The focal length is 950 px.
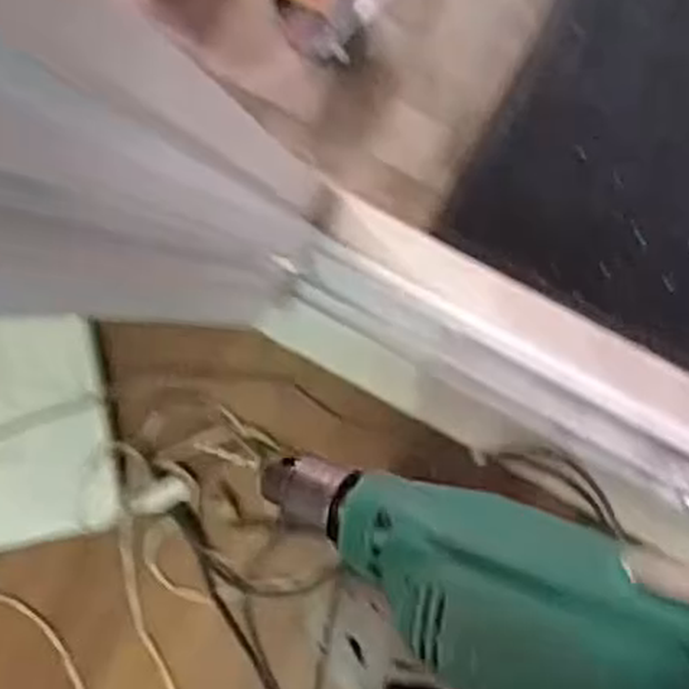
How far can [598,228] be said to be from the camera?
1.071m

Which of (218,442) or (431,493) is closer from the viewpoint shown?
(431,493)

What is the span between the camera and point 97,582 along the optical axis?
3.875 feet

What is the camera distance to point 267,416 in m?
1.140

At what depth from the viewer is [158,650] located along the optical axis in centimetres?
117.0

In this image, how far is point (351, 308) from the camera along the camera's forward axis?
1055 mm

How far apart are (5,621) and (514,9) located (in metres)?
0.973

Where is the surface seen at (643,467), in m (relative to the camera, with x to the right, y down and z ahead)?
(0.325, 0.133, 1.023)

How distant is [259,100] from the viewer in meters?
1.150

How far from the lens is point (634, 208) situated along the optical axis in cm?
106.5

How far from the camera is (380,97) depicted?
1.127m

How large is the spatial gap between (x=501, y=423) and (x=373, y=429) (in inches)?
7.04

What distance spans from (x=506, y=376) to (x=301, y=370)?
24.8 cm

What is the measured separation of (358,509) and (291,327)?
696 millimetres

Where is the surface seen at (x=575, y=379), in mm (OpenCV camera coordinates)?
(255, 38, 1038)

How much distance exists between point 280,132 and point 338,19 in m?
0.150

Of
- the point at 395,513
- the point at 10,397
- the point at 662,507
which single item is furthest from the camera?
the point at 10,397

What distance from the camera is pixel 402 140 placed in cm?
112.7

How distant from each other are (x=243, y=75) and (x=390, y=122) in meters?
0.188

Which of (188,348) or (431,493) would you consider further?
(188,348)

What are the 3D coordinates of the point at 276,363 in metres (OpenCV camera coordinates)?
(-0.081, 0.023, 1.138)

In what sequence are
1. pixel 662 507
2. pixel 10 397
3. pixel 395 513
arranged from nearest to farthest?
pixel 395 513 < pixel 662 507 < pixel 10 397
